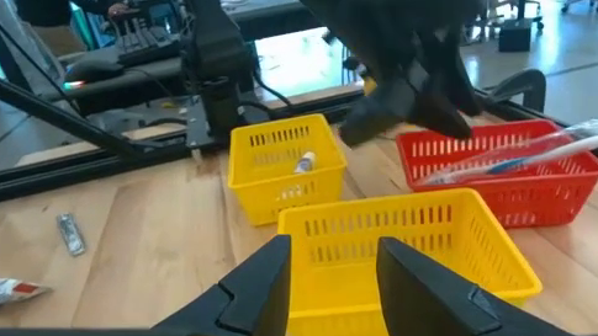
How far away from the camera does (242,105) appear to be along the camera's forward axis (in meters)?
0.629

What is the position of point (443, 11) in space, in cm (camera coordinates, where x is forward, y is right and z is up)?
(27.5, 9.8, 10.6)

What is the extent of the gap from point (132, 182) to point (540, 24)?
188.30 inches

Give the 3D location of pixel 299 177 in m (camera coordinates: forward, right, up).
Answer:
(0.374, 0.000, -0.009)

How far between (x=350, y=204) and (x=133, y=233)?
25.3cm

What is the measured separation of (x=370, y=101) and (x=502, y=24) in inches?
162.24

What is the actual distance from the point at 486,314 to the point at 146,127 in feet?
2.408

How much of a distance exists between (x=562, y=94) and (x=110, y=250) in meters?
3.062

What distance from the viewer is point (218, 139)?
22.71 inches

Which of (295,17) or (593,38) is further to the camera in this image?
(593,38)

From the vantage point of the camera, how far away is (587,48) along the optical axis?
3408 mm

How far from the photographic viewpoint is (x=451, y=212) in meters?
0.305

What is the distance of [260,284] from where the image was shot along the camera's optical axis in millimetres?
74

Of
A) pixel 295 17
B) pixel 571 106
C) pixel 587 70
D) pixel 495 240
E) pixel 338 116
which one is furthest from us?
pixel 587 70

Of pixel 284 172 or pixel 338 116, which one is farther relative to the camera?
pixel 338 116

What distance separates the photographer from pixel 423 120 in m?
0.318

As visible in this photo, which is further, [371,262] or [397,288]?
[371,262]

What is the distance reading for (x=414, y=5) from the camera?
27.8 cm

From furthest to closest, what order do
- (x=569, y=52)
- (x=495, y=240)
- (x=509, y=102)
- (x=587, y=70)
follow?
(x=569, y=52) > (x=587, y=70) > (x=509, y=102) > (x=495, y=240)

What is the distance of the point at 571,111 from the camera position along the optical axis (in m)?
2.430

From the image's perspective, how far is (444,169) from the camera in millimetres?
393

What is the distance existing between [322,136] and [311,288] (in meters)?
0.217

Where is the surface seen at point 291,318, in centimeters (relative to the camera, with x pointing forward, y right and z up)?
(22.0, -0.4, -8.4)
